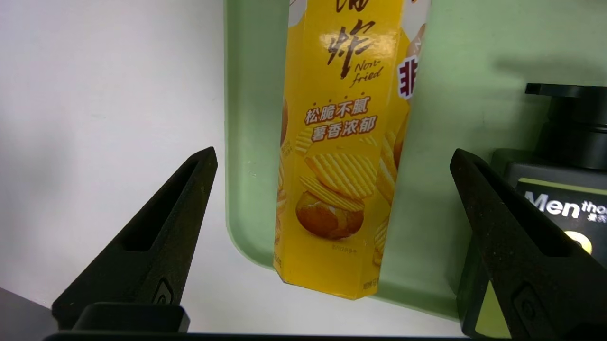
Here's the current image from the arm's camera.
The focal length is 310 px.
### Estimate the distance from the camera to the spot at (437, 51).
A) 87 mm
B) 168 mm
B) 168 mm

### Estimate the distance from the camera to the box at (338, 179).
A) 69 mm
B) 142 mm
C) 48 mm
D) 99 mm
B) 142 mm

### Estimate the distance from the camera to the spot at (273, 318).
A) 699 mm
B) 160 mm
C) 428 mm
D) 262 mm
D) 262 mm

